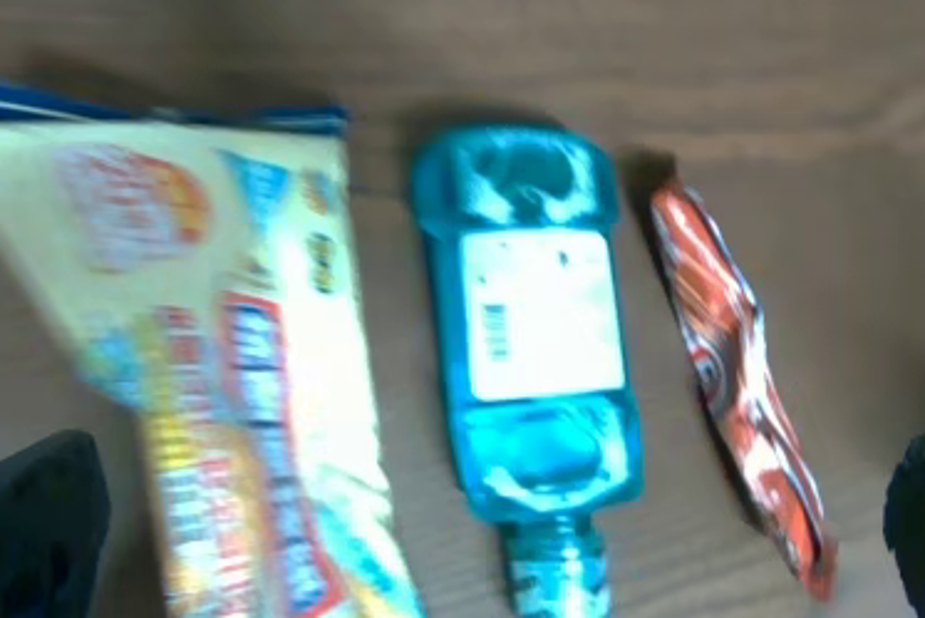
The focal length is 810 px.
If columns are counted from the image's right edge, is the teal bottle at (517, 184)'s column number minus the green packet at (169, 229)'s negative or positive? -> Negative.
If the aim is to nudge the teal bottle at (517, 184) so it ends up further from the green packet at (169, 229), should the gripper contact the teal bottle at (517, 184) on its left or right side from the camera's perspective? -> Left.
